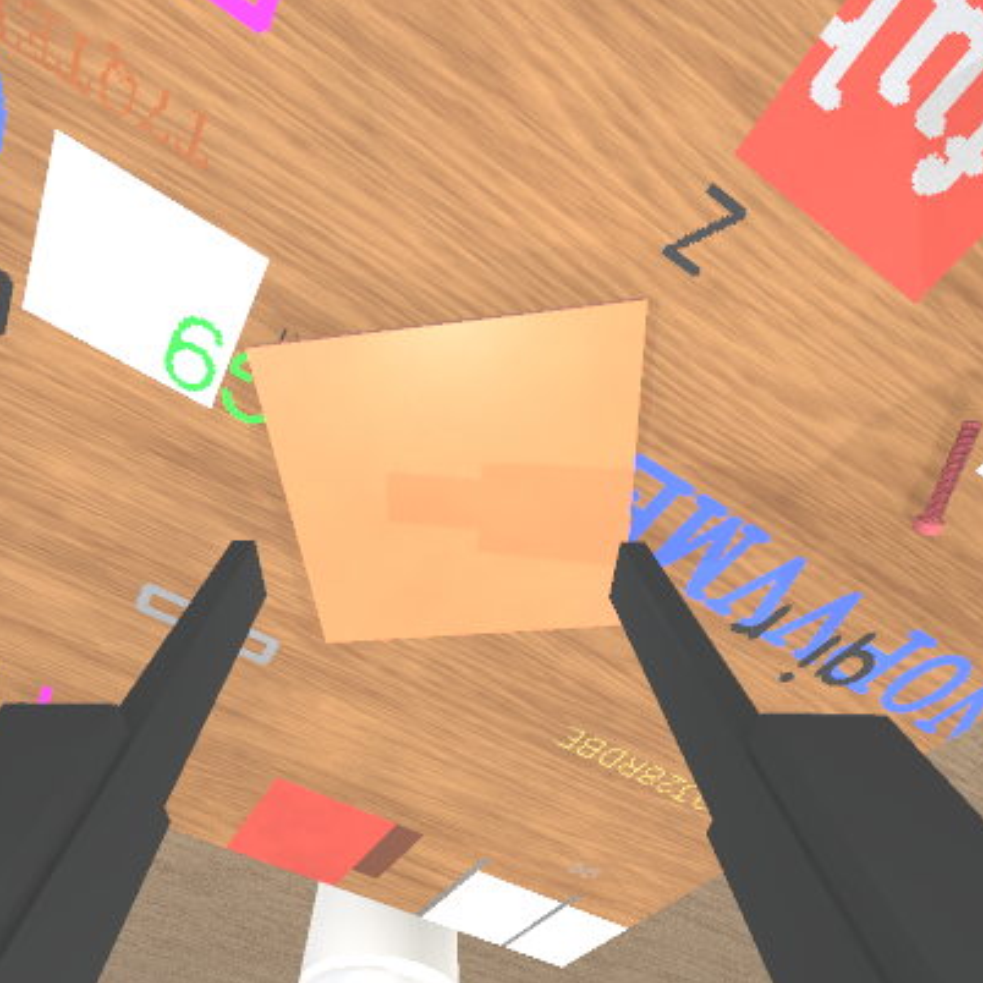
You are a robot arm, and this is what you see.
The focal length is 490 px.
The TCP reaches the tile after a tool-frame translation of 7 millimeters to the right, 7 millimeters up and 38 millimeters forward.
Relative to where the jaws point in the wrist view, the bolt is 5 millimeters up.
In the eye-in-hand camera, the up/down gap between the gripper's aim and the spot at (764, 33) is 102 millimeters up.
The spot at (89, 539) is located 127 millimeters from the end effector's fingertips.
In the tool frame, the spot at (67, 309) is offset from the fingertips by 100 millimeters to the left, 48 millimeters up and 47 millimeters forward.
